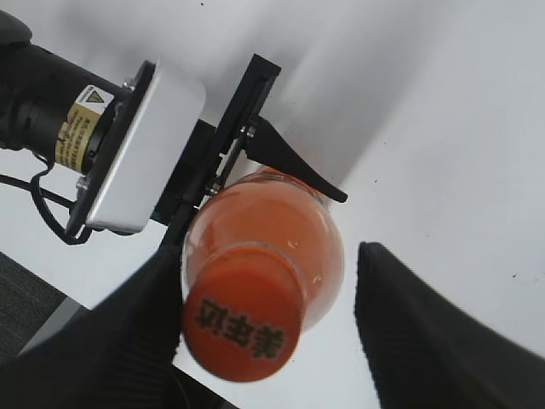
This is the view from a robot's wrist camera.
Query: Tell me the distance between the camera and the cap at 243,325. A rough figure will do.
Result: About 10 centimeters
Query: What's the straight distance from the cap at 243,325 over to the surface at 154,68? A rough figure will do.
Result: About 12 centimeters
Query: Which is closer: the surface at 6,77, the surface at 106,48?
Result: The surface at 6,77
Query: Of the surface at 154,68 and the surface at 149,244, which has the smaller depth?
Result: The surface at 154,68
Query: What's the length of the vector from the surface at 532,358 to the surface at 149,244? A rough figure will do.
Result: About 32 centimeters
